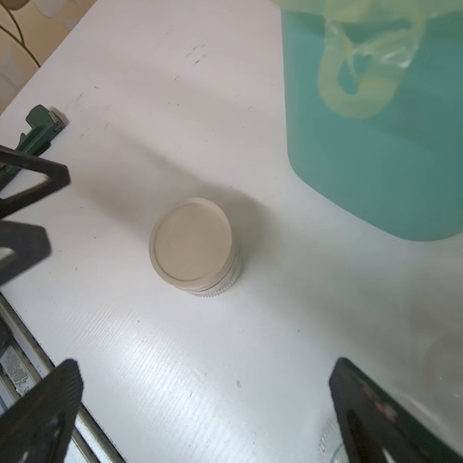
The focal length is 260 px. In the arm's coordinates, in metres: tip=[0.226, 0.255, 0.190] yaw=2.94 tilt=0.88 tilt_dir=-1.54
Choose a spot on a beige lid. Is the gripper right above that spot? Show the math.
Beige lid: at (191, 243)
Where the gripper would land: (250, 352)
Offset right in the image: about -0.038 m
Offset up in the image: about 0.083 m
Image right, in the arm's axes = (cos(yaw), sin(yaw)) = (cos(2.94), sin(2.94)) = (-0.980, 0.200)
Image up, in the arm's axes = (-sin(yaw), cos(yaw)) = (-0.200, -0.980)
Move = offset right * image right + offset up * image up = -0.038 * (-0.980, 0.200) + 0.083 * (-0.200, -0.980) = (0.021, -0.089) m
New position = tip + move = (0.226, 0.255) + (0.021, -0.089) = (0.247, 0.166) m
Distance to move = sqrt(0.021^2 + (-0.089)^2) = 0.091 m
Lined up (within 0.02 m)? 0.091 >= 0.02, so no
